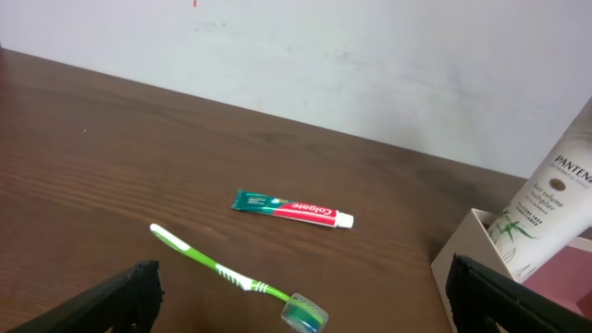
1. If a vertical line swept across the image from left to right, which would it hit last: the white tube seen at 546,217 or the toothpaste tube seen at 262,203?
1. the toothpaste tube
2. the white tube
2. the white tube
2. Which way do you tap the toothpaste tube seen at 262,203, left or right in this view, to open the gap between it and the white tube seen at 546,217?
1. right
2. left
2. left
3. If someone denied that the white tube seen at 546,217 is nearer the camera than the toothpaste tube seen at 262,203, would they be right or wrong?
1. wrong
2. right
1. wrong
